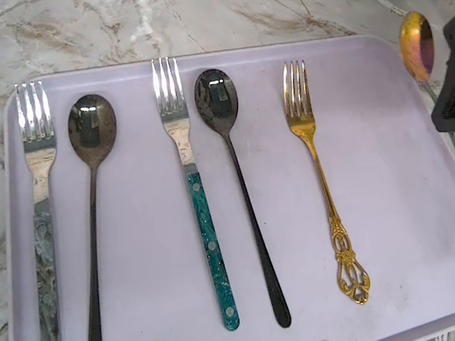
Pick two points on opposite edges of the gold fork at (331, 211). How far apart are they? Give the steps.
Actual span: about 21.1 cm
Endpoints: (286, 62), (360, 304)
Span in pixels = sqrt((360 - 286)^2 + (304 - 62)^2) = 253 px
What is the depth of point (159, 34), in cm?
42.2
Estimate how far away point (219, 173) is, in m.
0.358
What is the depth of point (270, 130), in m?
0.387
